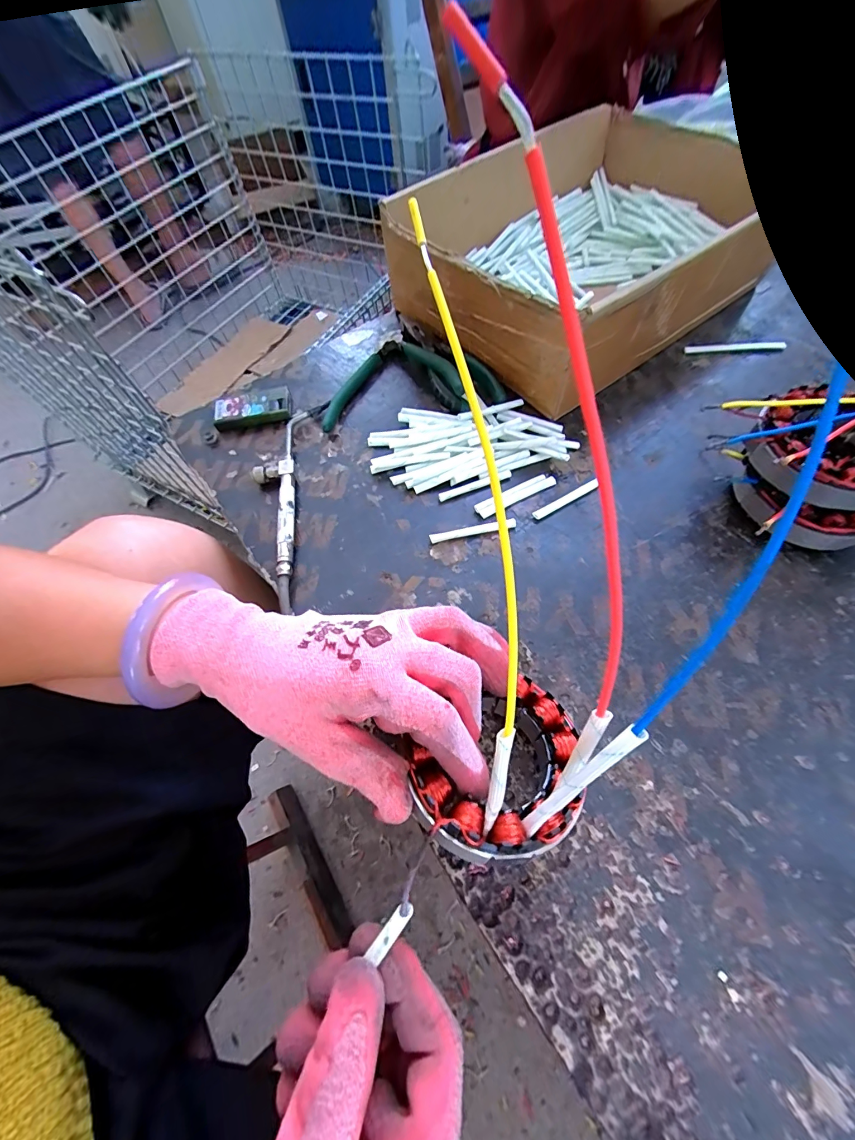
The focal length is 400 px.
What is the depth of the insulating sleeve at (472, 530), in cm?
29.7
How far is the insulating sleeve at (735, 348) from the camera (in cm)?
37.9
